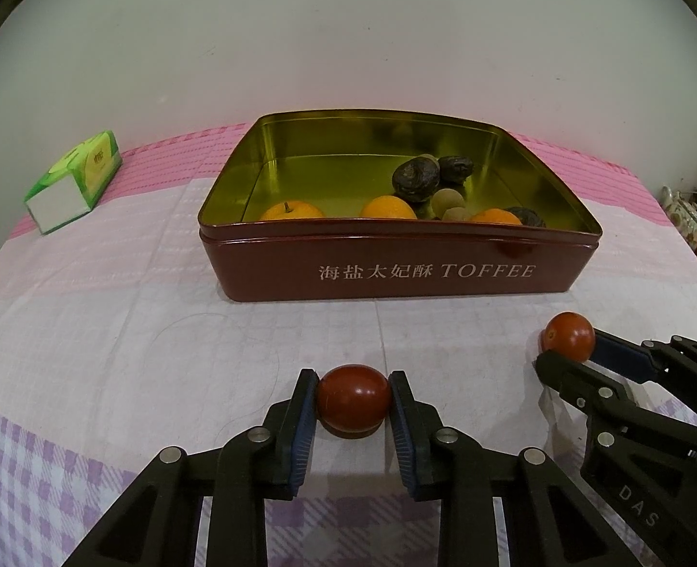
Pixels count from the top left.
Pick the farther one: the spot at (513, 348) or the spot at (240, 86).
The spot at (240, 86) is deeper.
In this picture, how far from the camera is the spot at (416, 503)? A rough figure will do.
The depth is 9cm.
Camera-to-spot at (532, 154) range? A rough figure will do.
It's roughly 20cm from the lens.
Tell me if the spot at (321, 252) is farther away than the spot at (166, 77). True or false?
false
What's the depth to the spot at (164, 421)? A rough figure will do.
Around 11cm.
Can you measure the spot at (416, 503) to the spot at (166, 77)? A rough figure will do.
They're about 50cm apart.
